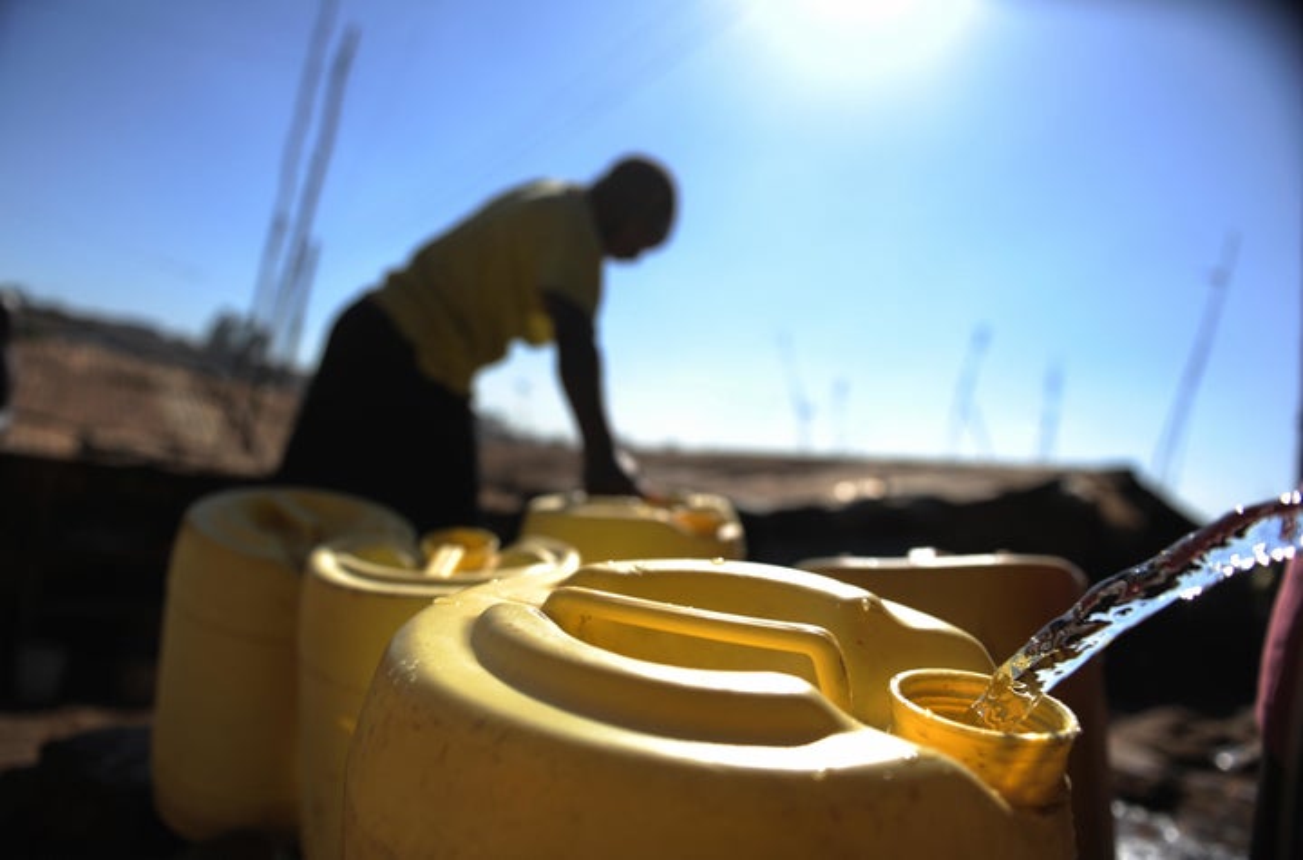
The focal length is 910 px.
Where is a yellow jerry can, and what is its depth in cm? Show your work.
Location: (241, 654)
Opposite edges: (198, 839), (277, 487)
Size in the image = √((277 - 198)² + (839 - 487)²) = 361 px
Actual size ≈ 45.4 cm
Distance from the camera = focal length · actual size / size in the image = 910 · 45.4 / 361 = 114.4 cm
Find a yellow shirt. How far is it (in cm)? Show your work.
Location: (494, 279)
Opposite edges: (411, 343), (589, 210)
Size in the image = √((589 - 411)² + (343 - 210)²) = 222 px
Actual size ≈ 45.4 cm
Distance from the camera = focal length · actual size / size in the image = 910 · 45.4 / 222 = 186.1 cm
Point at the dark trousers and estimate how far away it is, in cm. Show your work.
Location: (384, 428)
Opposite edges: (326, 343), (458, 524)
Size in the image = √((458 - 326)² + (524 - 343)²) = 224 px
Actual size ≈ 45.1 cm
Distance from the camera = focal length · actual size / size in the image = 910 · 45.1 / 224 = 183.2 cm
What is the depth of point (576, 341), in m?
1.76
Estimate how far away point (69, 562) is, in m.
2.39
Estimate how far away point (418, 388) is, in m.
1.85
